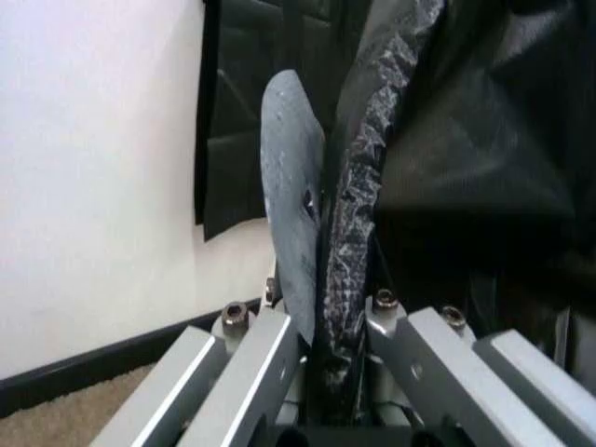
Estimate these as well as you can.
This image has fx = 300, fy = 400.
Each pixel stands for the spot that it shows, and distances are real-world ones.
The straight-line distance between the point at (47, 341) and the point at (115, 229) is 5.9 in.
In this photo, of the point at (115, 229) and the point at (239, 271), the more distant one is the point at (239, 271).
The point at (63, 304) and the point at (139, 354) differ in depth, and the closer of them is the point at (63, 304).
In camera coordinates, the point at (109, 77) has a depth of 12.2 in.
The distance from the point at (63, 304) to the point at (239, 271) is 10.2 in.
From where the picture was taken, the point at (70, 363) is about 17.0 in away.
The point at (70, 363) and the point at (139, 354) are 3.7 in apart.
